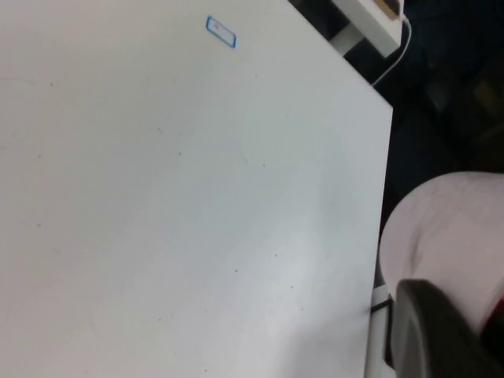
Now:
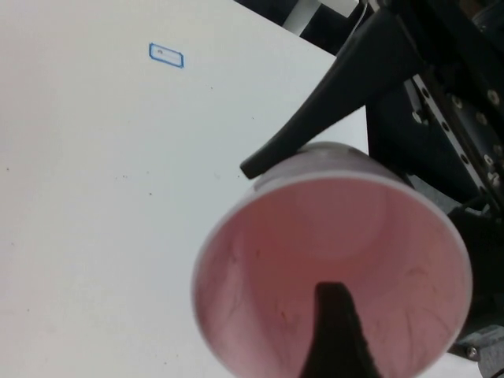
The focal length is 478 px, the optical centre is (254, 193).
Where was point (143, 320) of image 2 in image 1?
[149, 269]
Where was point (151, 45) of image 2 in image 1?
[209, 18]
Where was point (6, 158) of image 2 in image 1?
[52, 74]
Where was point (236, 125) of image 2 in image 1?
[272, 117]
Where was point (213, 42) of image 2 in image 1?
[265, 35]
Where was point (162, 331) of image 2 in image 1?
[165, 286]
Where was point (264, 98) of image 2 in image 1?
[301, 101]
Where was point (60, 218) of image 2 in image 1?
[91, 147]
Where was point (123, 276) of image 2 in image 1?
[138, 222]
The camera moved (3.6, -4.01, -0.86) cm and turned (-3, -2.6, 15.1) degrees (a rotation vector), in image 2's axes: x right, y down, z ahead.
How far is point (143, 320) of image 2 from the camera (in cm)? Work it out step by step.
Same point in image 1: (149, 269)
Lens distortion: small
Without the rotation = (149, 269) rotated by (3, 2.6, -15.1) degrees = (192, 265)
Shift in y = 265 - 320 = -55 px
Pixels from centre = 265 - 193 = 72 px
Depth = (focal length · move down - pixels from centre · move ahead) / shift = (478 · (-4.01) - 72 · (-0.86)) / (-55) = (-1916.78 - (-61.92)) / (-55) = -1854.86 / (-55) = 33.7 cm
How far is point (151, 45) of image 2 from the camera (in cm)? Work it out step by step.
Same point in image 1: (209, 18)
Lens distortion: small
Without the rotation = (209, 18) rotated by (3, 2.6, -15.1) degrees = (182, 6)
Shift in y = 6 - 45 = -39 px
Pixels from centre = 6 - 193 = -187 px
Depth = (focal length · move down - pixels from centre · move ahead) / shift = (478 · (-4.01) - (-187) · (-0.86)) / (-39) = (-1916.78 - 160.82) / (-39) = -2077.6 / (-39) = 53.3 cm
